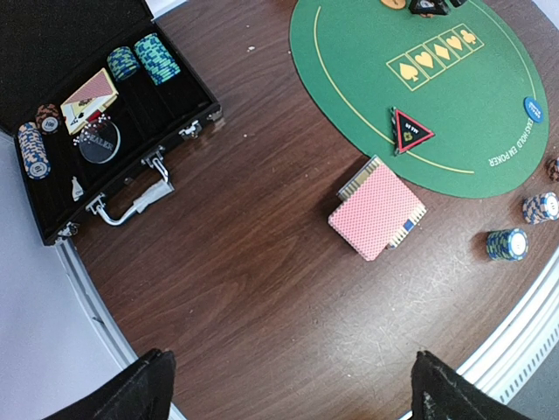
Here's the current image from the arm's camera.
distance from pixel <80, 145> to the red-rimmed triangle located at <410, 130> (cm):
43.6
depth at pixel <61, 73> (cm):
31.4
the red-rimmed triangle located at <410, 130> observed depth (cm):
34.3
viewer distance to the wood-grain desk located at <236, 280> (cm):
32.7
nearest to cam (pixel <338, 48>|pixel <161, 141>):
pixel <161, 141>
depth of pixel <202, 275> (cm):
32.8
